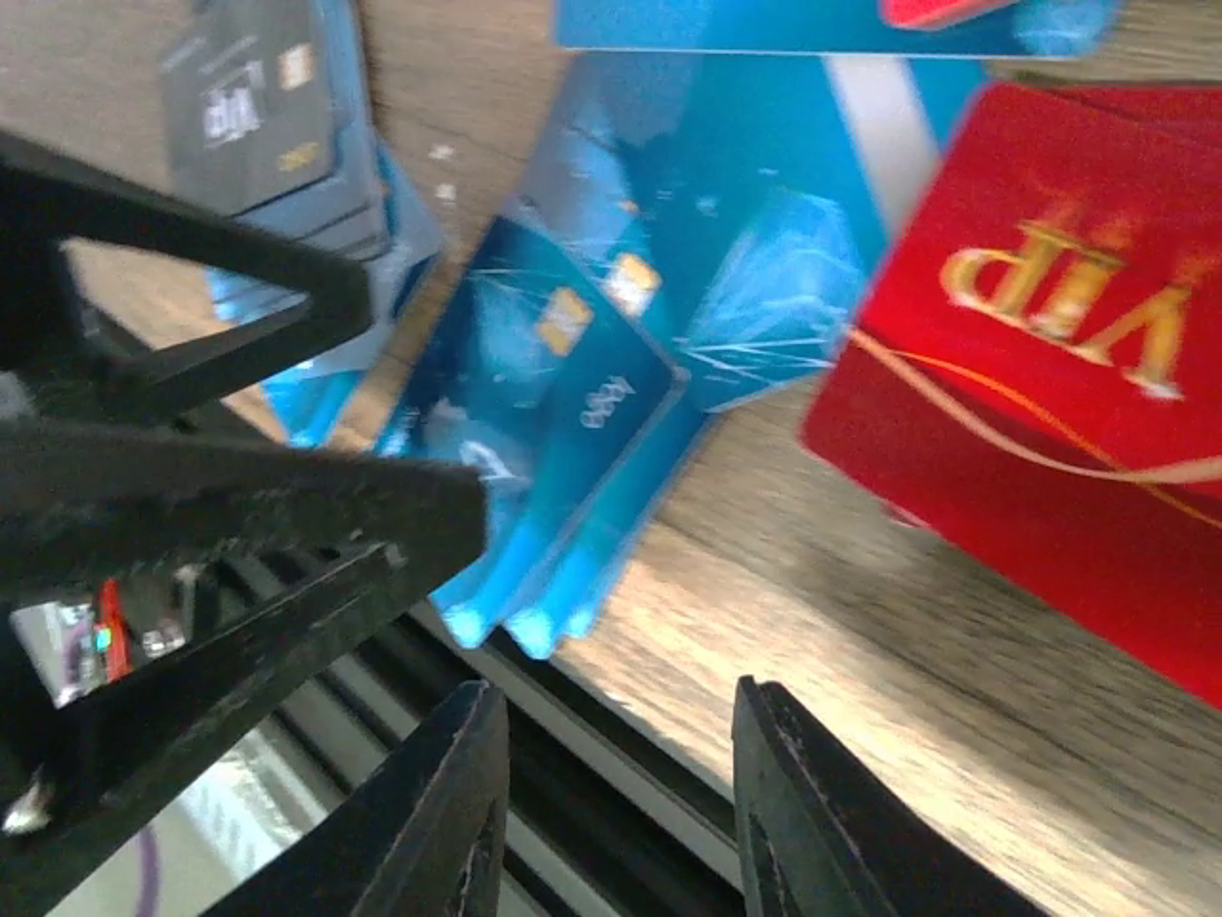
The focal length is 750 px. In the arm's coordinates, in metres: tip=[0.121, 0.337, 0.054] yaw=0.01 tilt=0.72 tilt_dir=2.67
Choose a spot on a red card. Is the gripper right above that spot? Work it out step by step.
Red card: pixel (1024, 386)
Spot straight below the gripper: (768, 635)
Gap right in the picture ~ 0.037 m
Gap up in the picture ~ 0.044 m
Picture right, in the arm's axes = (cos(yaw), sin(yaw)) = (cos(0.01), sin(0.01)) = (1.000, 0.010)
Picture up, in the arm's axes = (-sin(yaw), cos(yaw)) = (-0.010, 1.000)
Move = gap right * picture right + gap up * picture up = 0.037 * (1.000, 0.010) + 0.044 * (-0.010, 1.000) = (0.037, 0.044) m
New position = tip + move = (0.121, 0.337) + (0.037, 0.044) = (0.158, 0.381) m
Length of the move = sqrt(0.037**2 + 0.044**2) = 0.057 m
Lined up (within 0.02 m)? 0.057 >= 0.02, so no
